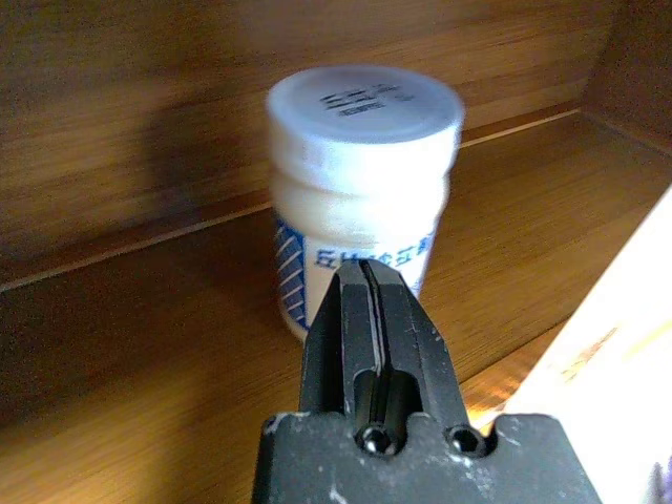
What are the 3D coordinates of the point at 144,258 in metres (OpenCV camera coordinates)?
(-0.095, 0.003, 0.205)

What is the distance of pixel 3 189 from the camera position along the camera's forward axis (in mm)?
171

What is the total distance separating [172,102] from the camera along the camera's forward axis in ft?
0.595

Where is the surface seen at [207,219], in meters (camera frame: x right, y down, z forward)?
(-0.068, -0.018, 0.220)

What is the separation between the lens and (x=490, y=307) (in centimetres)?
19.4

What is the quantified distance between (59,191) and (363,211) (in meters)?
0.146

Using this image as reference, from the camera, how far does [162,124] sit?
18.6 centimetres

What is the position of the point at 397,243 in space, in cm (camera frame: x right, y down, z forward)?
(2.0, -0.3, 13.1)

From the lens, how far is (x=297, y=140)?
0.112 meters

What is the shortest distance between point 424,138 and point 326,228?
1.53 inches

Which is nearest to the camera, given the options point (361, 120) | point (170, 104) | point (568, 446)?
point (568, 446)

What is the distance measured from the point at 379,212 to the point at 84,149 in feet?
0.450

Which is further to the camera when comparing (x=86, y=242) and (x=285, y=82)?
(x=86, y=242)

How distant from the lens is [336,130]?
0.113 m

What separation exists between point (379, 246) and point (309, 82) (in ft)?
0.200

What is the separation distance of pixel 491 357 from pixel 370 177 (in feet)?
0.340

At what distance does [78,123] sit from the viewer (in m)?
0.168

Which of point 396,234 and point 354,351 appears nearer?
point 354,351

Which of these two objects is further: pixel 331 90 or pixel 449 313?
pixel 449 313

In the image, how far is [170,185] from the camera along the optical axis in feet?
0.678

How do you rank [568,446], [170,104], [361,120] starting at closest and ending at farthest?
[568,446] < [361,120] < [170,104]

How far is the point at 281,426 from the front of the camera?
2.38 inches

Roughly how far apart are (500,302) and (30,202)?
0.219 metres
